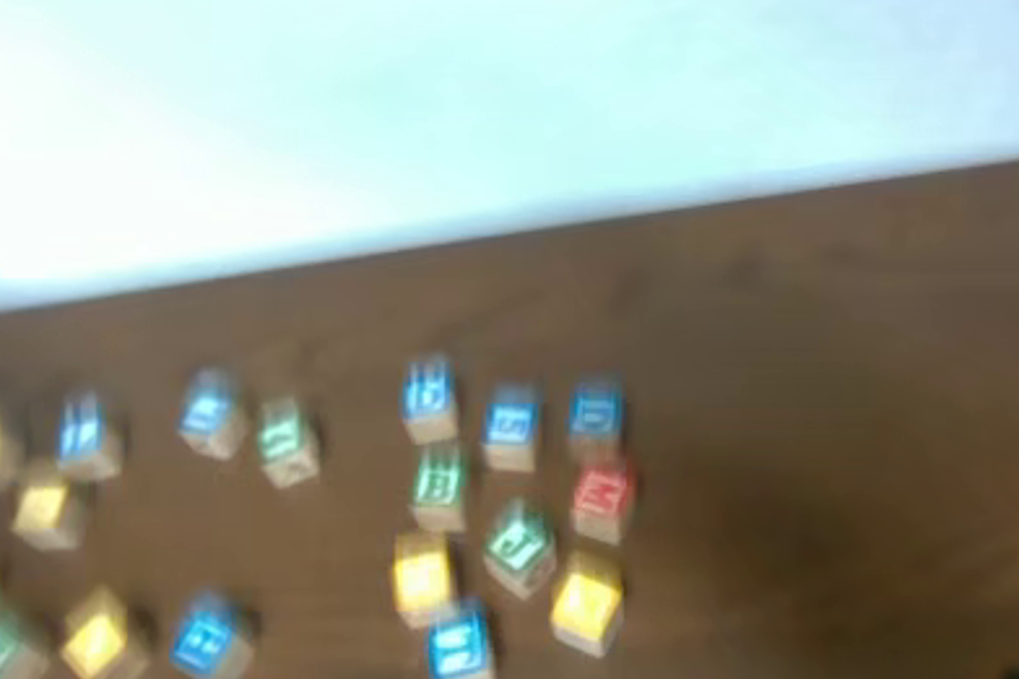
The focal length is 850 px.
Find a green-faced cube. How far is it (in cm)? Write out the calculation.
Position in the image: (523, 542)
Edges: (494, 529), (551, 571)
Apparent size = √((551 - 494)² + (571 - 529)²) = 71 px
Physical size ≈ 4.1 cm
Distance = focal length × physical size / apparent size = 850 × 4.1 / 71 = 49.1 cm
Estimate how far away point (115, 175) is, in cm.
61.7
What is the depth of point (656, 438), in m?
0.553
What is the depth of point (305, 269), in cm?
68.9
